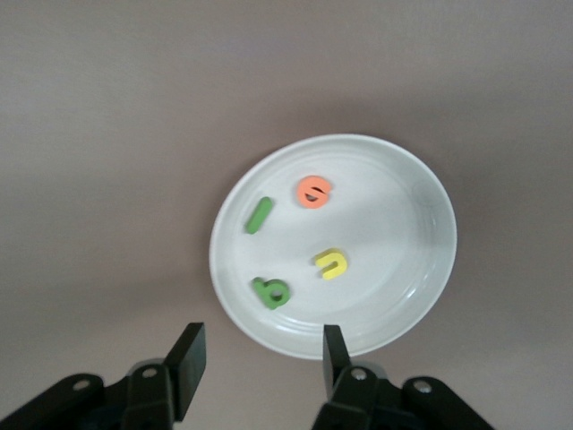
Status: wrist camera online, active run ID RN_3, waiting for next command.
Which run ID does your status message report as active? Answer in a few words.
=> RN_3
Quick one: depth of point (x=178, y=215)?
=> 28.1 centimetres.
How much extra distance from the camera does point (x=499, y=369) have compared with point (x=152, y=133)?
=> 10.4 centimetres.
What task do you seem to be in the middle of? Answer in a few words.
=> Picking up or arranging toy letters
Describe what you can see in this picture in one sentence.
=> A round white plate holding four small colourful letter-like pieces sits on a plain greyish-beige surface, with two black gripper fingers at the bottom of the view.
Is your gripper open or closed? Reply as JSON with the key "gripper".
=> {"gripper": "open"}
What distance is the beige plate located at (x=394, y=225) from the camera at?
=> 29.2 centimetres.
